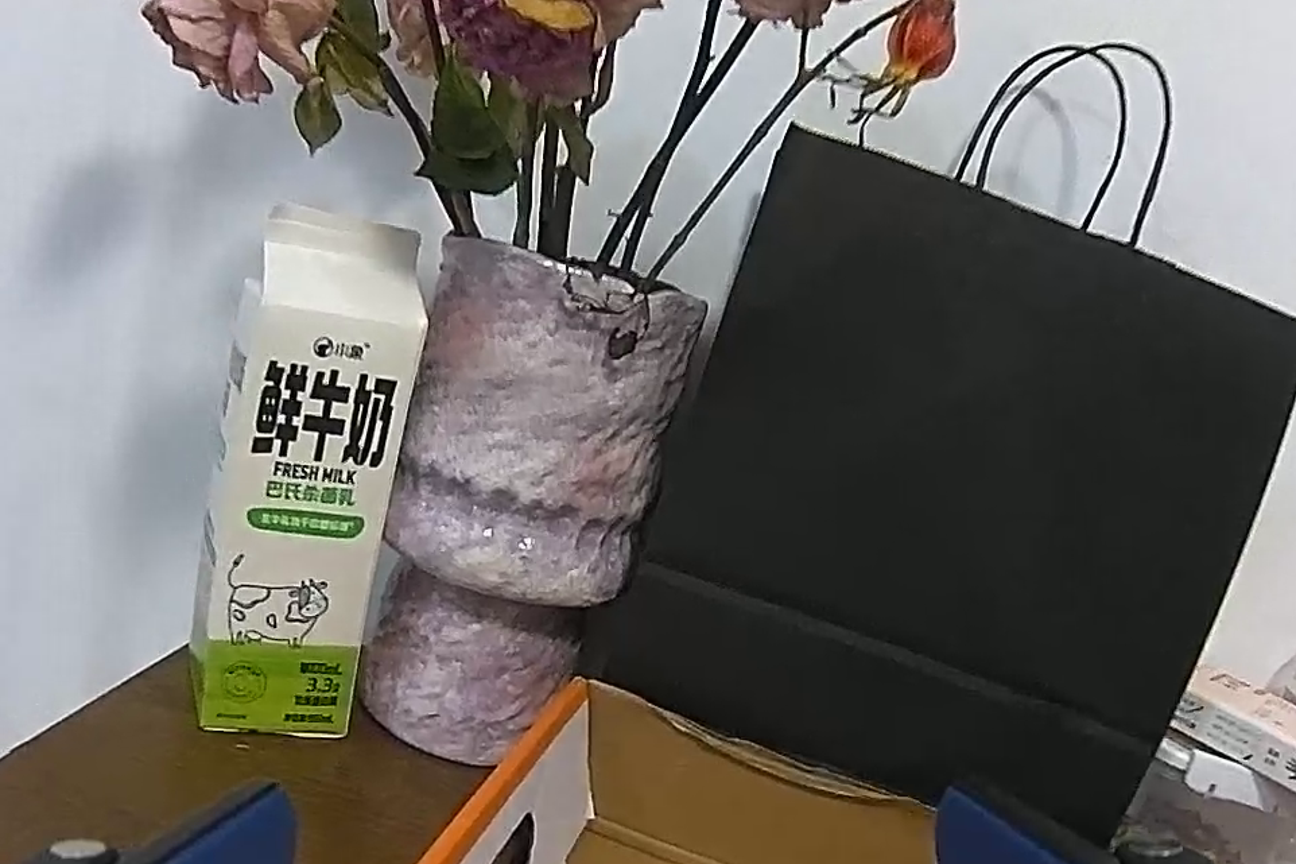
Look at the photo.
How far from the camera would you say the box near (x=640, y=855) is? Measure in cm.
Around 44.1 cm.
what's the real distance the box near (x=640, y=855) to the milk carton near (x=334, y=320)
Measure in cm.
About 26.8 cm.
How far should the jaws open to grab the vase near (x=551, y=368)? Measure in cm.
11.1 cm
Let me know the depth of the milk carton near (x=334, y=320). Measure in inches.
I'd say 15.4 in.
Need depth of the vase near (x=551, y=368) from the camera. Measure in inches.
Its depth is about 16.2 in.
